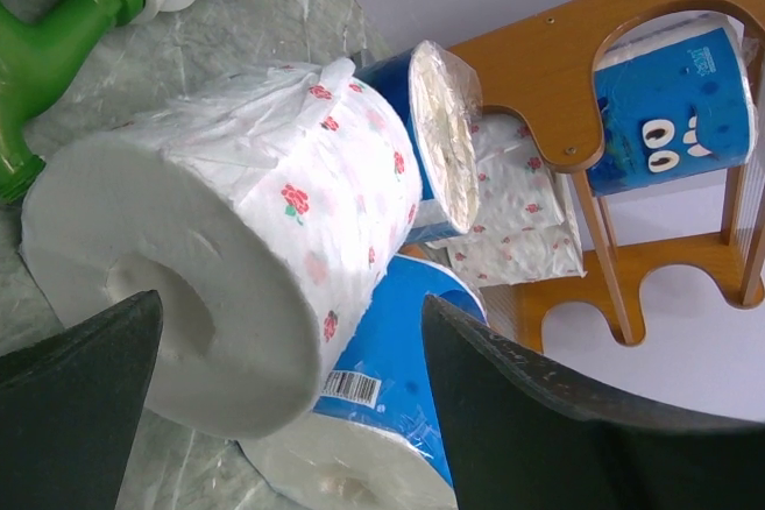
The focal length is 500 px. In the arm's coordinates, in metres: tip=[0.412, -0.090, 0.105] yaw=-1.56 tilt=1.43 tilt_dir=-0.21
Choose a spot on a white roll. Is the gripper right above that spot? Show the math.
White roll: pixel (233, 204)
Spot straight below the gripper: (288, 304)
Gap right in the picture ≈ -0.035 m
Gap up in the picture ≈ 0.014 m
Picture right, in the arm's axes = (cos(yaw), sin(yaw)) = (cos(-1.56), sin(-1.56)) = (0.011, -1.000)
Picture up, in the arm's axes = (-sin(yaw), cos(yaw)) = (1.000, 0.011)
Move = gap right × picture right + gap up × picture up = -0.035 × (0.011, -1.000) + 0.014 × (1.000, 0.011) = (0.014, 0.035) m
New position = tip + move = (0.412, -0.090) + (0.014, 0.035) = (0.426, -0.055) m
Distance to move = √(0.014² + 0.035²) = 0.038 m
Lined up (within 0.02 m)? 0.038 ≥ 0.02, so no
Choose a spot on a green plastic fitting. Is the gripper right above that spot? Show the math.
Green plastic fitting: pixel (14, 61)
Spot straight below the gripper: (288, 304)
Gap right in the picture ≈ -0.067 m
Gap up in the picture ≈ 0.073 m
Picture right, in the arm's axes = (cos(yaw), sin(yaw)) = (cos(-1.56), sin(-1.56)) = (0.011, -1.000)
Picture up, in the arm's axes = (-sin(yaw), cos(yaw)) = (1.000, 0.011)
Move = gap right × picture right + gap up × picture up = -0.067 × (0.011, -1.000) + 0.073 × (1.000, 0.011) = (0.072, 0.068) m
New position = tip + move = (0.412, -0.090) + (0.072, 0.068) = (0.484, -0.022) m
Distance to move = √(0.072² + 0.068²) = 0.099 m
Lined up (within 0.02 m)? 0.099 ≥ 0.02, so no
